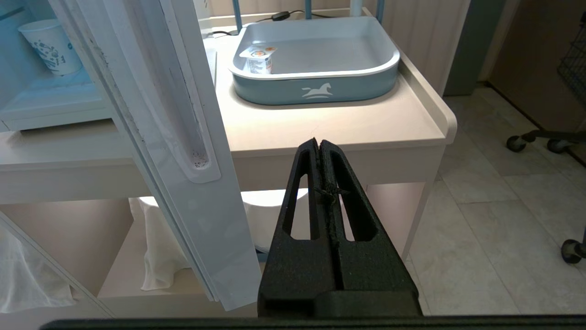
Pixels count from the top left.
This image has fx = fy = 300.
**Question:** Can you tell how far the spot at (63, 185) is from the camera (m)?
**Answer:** approximately 0.514 m

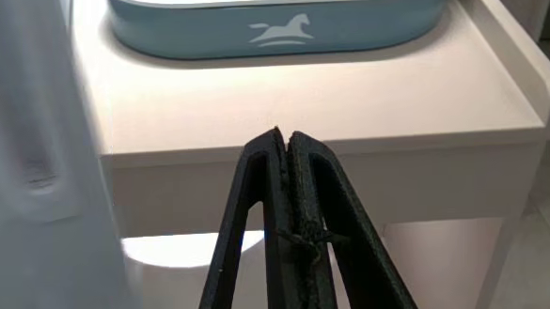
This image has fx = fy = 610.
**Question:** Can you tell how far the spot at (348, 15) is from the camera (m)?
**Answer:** approximately 0.543 m

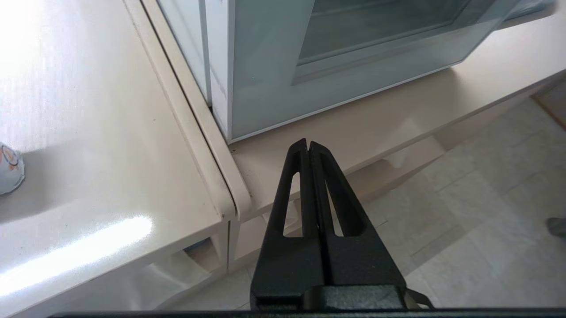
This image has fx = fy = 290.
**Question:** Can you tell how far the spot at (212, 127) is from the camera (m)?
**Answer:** approximately 0.293 m

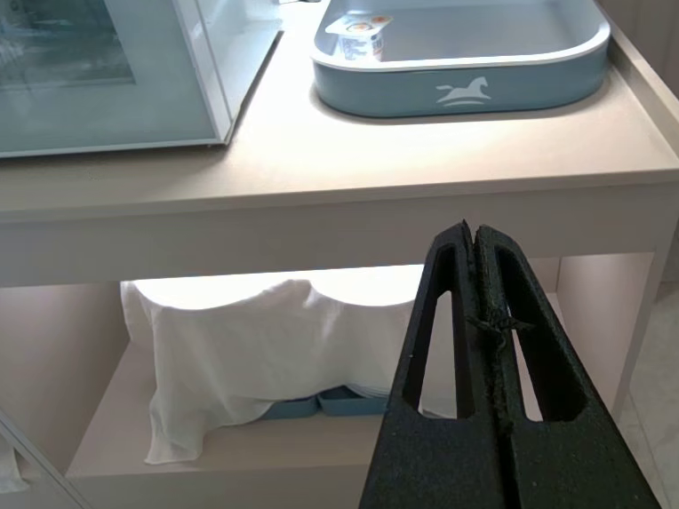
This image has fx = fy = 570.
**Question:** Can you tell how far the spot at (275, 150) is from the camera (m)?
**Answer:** approximately 0.596 m

